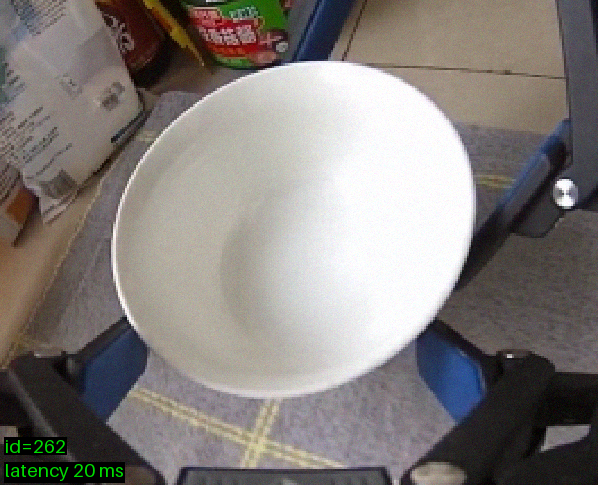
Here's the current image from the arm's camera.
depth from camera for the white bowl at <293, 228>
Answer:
17.7cm
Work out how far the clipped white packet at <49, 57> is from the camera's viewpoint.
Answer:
27.5cm
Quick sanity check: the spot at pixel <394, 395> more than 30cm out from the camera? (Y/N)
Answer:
N
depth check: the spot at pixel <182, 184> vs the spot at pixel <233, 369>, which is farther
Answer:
the spot at pixel <182, 184>
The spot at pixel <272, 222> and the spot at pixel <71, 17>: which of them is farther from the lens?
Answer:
the spot at pixel <71, 17>
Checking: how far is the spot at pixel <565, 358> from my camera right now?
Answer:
19.3cm
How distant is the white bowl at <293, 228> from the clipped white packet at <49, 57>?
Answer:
20.5cm
